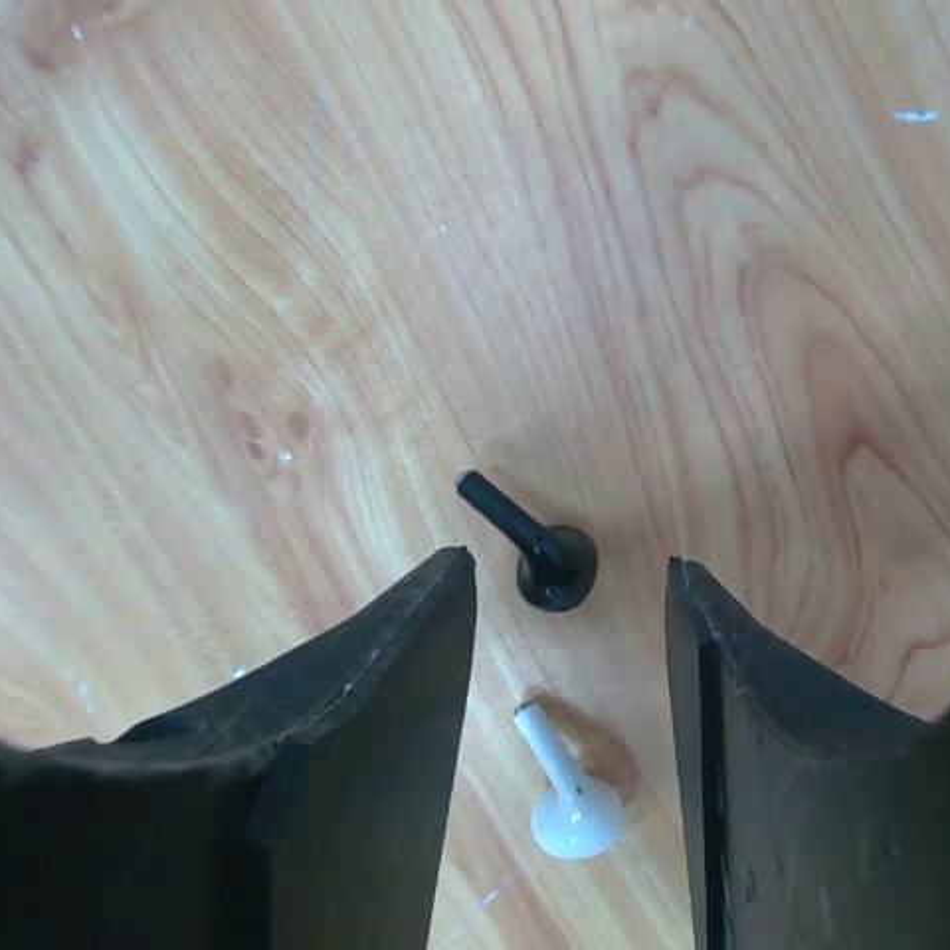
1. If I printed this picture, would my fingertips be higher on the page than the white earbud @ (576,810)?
yes
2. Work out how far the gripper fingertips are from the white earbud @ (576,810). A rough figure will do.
roughly 5 centimetres
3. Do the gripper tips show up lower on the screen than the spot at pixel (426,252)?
yes
